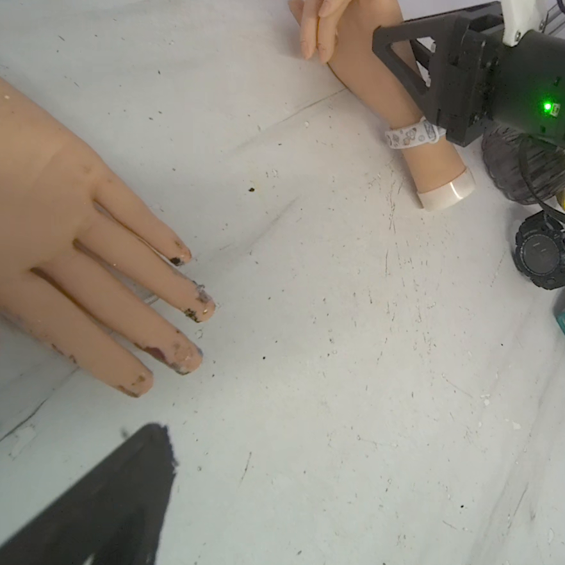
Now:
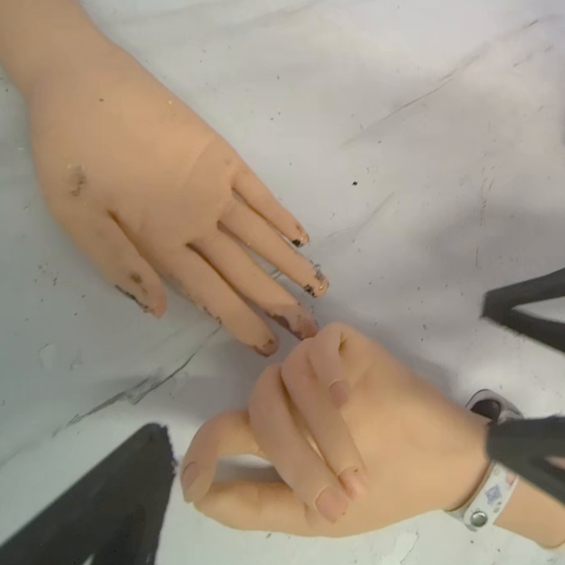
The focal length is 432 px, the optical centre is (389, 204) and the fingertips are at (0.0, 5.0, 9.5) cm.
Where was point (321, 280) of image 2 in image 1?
[206, 303]
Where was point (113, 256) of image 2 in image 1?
out of view
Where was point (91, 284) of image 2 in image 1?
out of view
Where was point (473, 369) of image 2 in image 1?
[384, 382]
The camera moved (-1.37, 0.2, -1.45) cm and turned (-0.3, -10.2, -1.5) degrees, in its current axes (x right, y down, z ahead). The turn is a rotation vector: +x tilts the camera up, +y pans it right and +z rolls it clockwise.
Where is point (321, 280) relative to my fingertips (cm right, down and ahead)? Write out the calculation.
In image 1: (206, 303)
Lens distortion: small
Without the rotation = (206, 303) rotated by (0.3, 10.2, 1.5) degrees = (289, 292)
Parallax in x = 289 - 321 = -32 px
Pixels from centre = 289 - 389 = -100 px
Depth = (focal length · move right - pixels from centre · move ahead) / parallax = (432 · (-1.37) - (-100) · (-1.45)) / (-32) = (-591.84 - 145) / (-32) = -736.84 / (-32) = 23.0 cm
Right of the camera ≈ -3.6 cm
Down from the camera ≈ 3.8 cm
From the fingertips = (right, down, depth) - fingertips = (-3.6, 3.8, 23.0) - (0.0, 5.0, 9.5) = (-3.6, -1.2, 13.5) cm
Between the fingers? no
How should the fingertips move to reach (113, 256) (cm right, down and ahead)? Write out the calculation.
In image 1: out of view, so can't triangulate
Depth ≈ 19.0 cm
Right of the camera ≈ -12.1 cm
Down from the camera ≈ 2.1 cm
From the fingertips = (right, down, depth) - fingertips = (-12.1, 2.1, 19.0) - (0.0, 5.0, 9.5) = (-12.1, -2.9, 9.5) cm
Between the fingers? no
